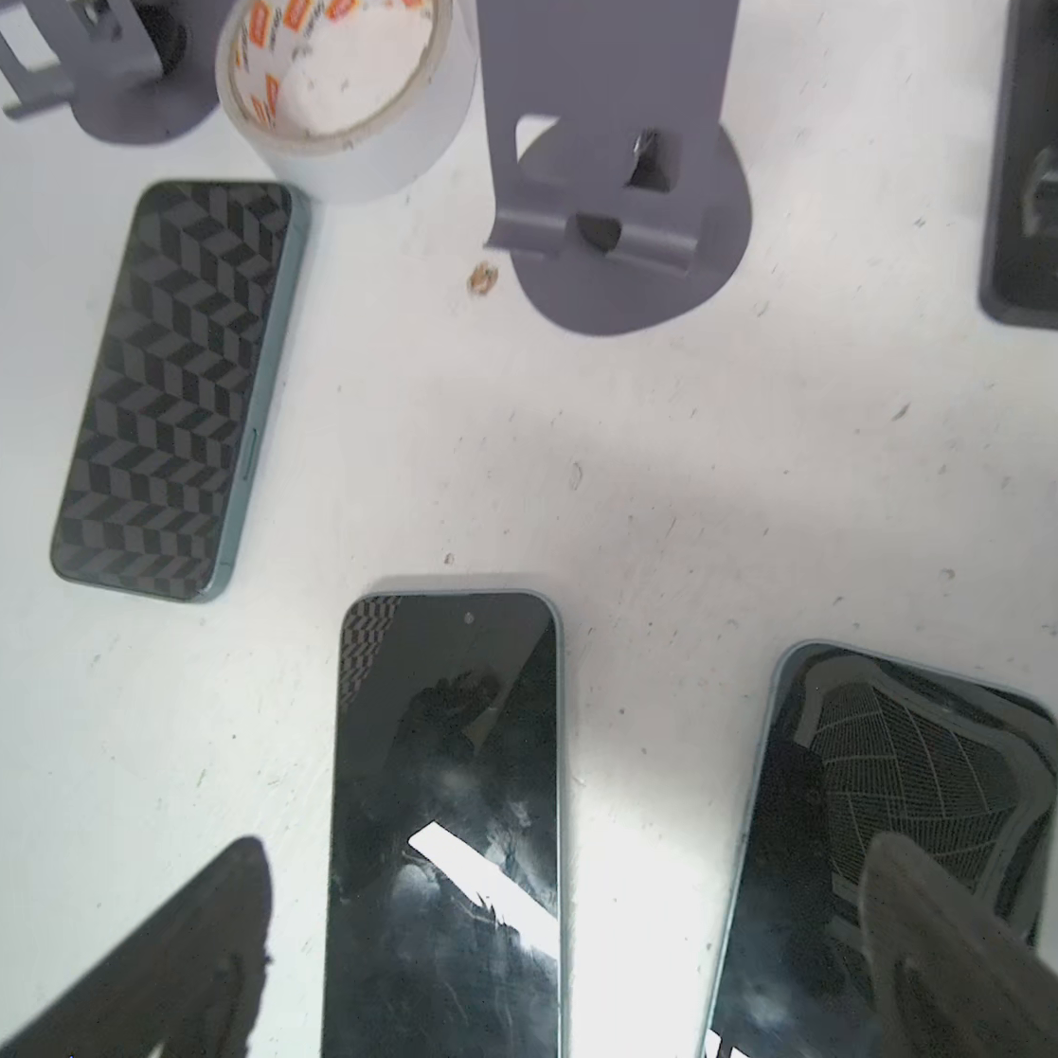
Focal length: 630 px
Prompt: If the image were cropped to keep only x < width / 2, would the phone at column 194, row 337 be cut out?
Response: no

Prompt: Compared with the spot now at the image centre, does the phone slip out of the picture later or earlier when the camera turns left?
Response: later

